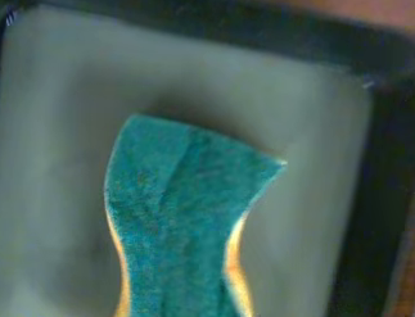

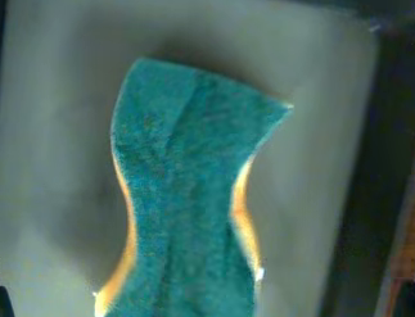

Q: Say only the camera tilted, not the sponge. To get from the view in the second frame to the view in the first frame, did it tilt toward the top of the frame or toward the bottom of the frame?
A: toward the top of the frame
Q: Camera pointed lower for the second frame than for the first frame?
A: yes
